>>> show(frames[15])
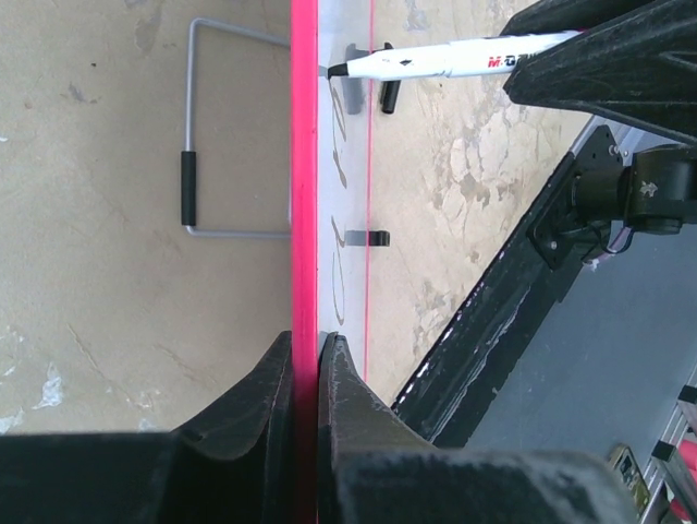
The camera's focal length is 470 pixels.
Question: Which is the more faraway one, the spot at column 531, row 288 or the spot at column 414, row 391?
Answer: The spot at column 531, row 288

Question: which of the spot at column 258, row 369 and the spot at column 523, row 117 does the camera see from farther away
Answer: The spot at column 523, row 117

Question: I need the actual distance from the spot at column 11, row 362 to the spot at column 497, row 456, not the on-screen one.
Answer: About 339 mm

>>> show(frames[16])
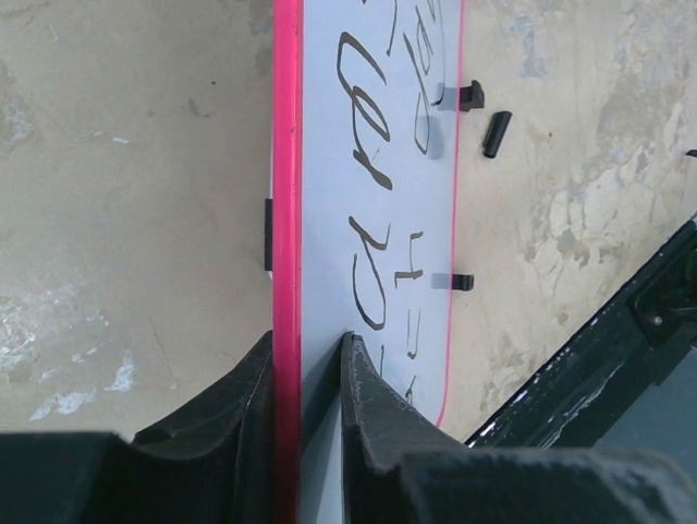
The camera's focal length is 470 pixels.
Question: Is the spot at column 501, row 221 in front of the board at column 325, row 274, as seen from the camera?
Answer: Nope

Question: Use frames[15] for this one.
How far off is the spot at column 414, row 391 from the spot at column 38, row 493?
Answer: About 471 mm

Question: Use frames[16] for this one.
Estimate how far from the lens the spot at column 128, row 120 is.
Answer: About 305 mm

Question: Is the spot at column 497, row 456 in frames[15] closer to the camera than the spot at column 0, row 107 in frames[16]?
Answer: Yep

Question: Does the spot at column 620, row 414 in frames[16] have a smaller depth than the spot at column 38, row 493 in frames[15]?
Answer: Nope

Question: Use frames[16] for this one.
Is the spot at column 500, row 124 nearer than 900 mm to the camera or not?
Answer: Yep

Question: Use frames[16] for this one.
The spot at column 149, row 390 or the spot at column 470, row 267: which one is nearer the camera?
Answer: The spot at column 149, row 390

